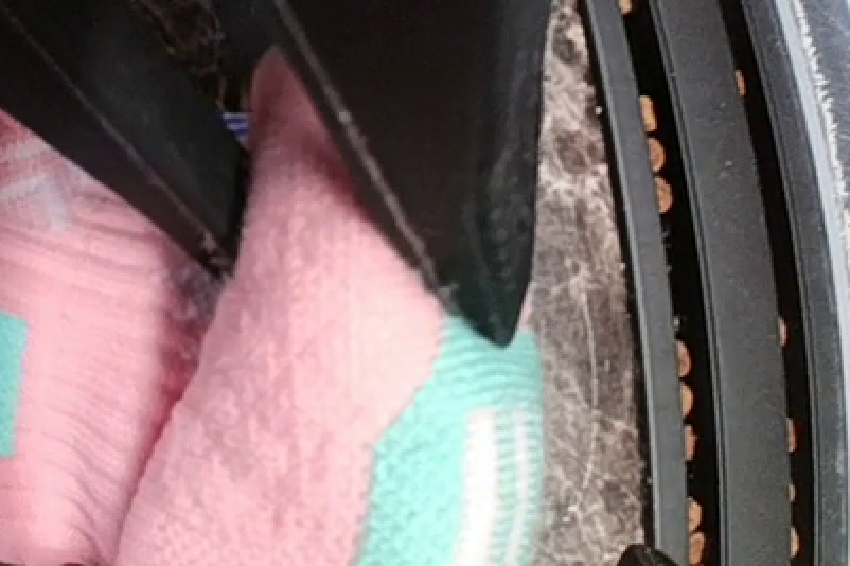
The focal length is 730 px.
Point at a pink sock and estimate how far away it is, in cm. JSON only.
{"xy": [333, 522], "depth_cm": 6.7}
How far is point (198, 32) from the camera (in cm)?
12.3
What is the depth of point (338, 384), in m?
0.067
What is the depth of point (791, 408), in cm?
13.8
